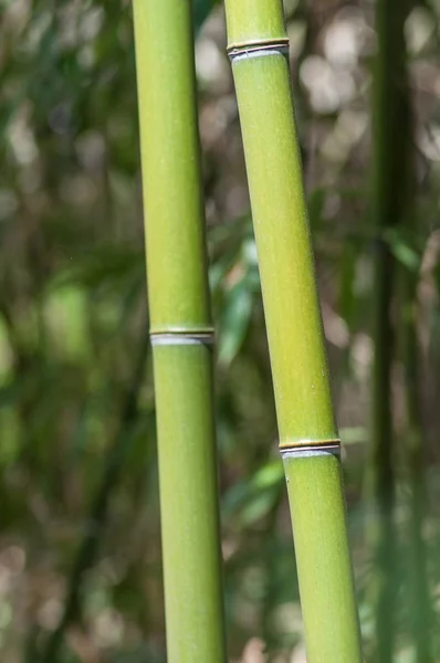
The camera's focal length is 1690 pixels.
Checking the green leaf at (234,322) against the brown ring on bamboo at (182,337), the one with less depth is the brown ring on bamboo.
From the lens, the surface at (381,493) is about 61 inches away.
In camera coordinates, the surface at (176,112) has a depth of 42 inches.
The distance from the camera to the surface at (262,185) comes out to 40 inches.
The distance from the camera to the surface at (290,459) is 41 inches.
